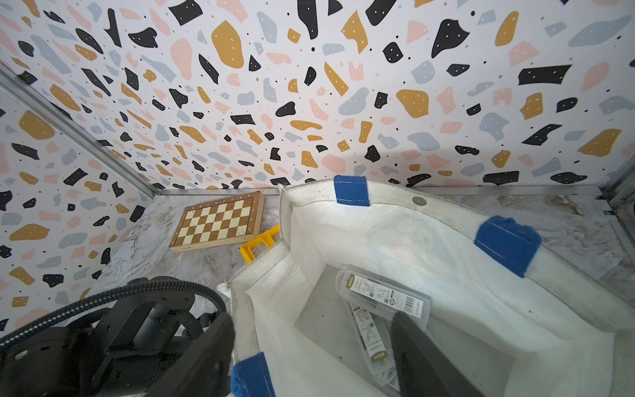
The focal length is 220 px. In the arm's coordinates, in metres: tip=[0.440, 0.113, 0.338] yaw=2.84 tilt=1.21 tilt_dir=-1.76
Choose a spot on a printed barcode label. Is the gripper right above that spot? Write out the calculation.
Printed barcode label: pixel (382, 294)
Where the gripper would land: (374, 383)
Gap right in the image ≈ 0.032 m
Gap up in the image ≈ 0.096 m
Image right, in the arm's axes = (cos(yaw), sin(yaw)) = (cos(2.84), sin(2.84)) = (-0.955, 0.297)
Image up, in the arm's axes = (-sin(yaw), cos(yaw)) = (-0.297, -0.955)
Move = gap right · image right + gap up · image up = 0.032 · (-0.955, 0.297) + 0.096 · (-0.297, -0.955) = (-0.059, -0.082) m
Target = tip + move = (0.440, 0.113) + (-0.059, -0.082) = (0.381, 0.031) m
Distance to move = √((-0.059)² + (-0.082)²) = 0.101 m
Lined up (within 0.02 m)? 0.101 ≥ 0.02, so no
